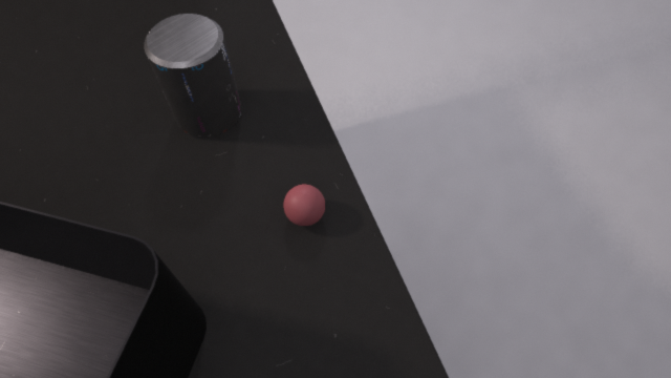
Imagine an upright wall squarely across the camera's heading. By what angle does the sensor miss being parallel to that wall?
59 deg.
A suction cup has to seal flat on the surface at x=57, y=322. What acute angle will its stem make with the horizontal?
90 deg.
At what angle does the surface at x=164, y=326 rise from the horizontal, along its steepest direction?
90 deg.
